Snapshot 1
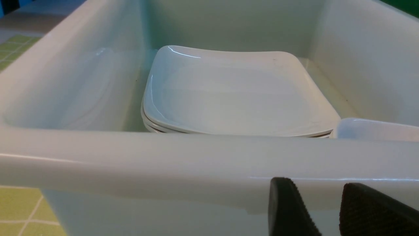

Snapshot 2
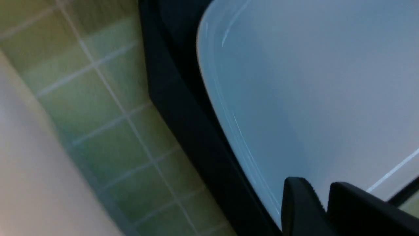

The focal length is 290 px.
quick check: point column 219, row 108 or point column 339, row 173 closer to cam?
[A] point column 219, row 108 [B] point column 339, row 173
[A] point column 219, row 108
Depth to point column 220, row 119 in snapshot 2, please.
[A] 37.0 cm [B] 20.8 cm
[B] 20.8 cm
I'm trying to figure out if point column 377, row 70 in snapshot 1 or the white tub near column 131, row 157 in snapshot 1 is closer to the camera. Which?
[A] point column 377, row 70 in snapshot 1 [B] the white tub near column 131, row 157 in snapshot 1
[B] the white tub near column 131, row 157 in snapshot 1
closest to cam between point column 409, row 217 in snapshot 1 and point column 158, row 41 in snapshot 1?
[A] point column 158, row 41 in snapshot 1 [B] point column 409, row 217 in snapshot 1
[B] point column 409, row 217 in snapshot 1
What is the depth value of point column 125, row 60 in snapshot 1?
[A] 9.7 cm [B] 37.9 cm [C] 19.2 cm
[B] 37.9 cm
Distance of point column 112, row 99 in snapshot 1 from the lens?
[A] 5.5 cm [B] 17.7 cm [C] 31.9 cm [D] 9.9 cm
[C] 31.9 cm
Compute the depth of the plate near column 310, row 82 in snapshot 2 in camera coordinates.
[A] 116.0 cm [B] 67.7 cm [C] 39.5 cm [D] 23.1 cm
[D] 23.1 cm
